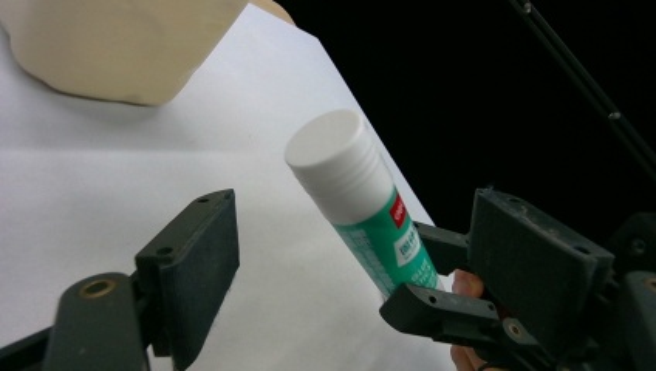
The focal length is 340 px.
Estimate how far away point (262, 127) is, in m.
0.308
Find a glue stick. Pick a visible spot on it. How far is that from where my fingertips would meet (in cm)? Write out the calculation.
Where the fingertips would meet: pixel (356, 208), depth ~ 11.4 cm
Glue stick: pixel (333, 158), depth ~ 9.0 cm
Ahead = object depth - fingertip depth = 9.0 - 11.4 = -2.4 cm
Right of the fingertips ~ -0.8 cm
Down from the fingertips ~ -1.5 cm
Distance = sqrt(ahead**2 + right**2 + down**2) = sqrt((-2.4)**2 + (-0.8)**2 + (-1.5)**2) = 2.9 cm
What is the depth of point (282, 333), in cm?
20.3
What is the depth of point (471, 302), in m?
0.130
